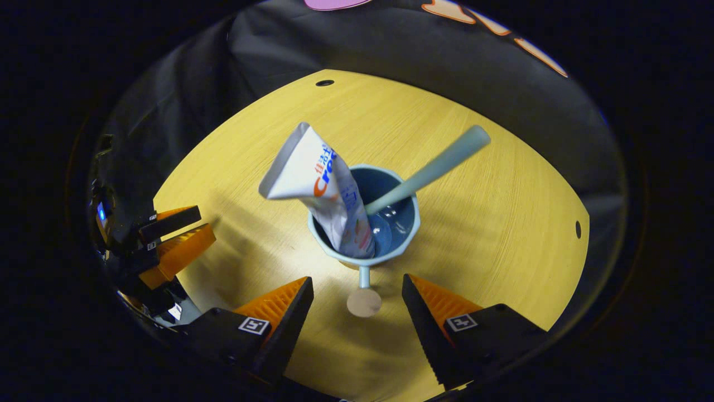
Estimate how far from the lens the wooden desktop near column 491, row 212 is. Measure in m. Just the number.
0.187
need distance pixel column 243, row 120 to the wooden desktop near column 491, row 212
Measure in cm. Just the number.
51.7
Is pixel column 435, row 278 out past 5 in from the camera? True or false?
true
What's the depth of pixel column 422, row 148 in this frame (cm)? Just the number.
24.1
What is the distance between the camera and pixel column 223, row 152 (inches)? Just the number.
10.4
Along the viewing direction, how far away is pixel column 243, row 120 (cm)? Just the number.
31.2
